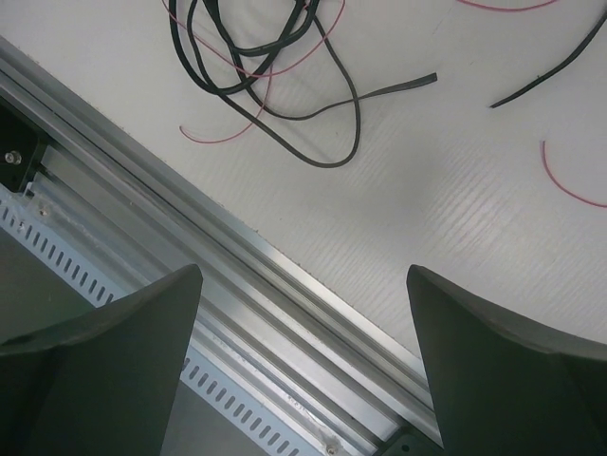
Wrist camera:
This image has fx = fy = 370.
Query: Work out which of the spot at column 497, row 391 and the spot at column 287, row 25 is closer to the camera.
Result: The spot at column 497, row 391
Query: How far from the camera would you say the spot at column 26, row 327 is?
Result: ~397 millimetres
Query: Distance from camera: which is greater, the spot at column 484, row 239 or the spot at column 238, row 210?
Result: The spot at column 238, row 210
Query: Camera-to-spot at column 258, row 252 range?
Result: ~316 millimetres
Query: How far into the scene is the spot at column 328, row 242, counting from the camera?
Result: ~297 millimetres
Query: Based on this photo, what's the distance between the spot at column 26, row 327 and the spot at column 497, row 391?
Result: ~472 millimetres
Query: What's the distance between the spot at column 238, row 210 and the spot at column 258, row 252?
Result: ~39 millimetres
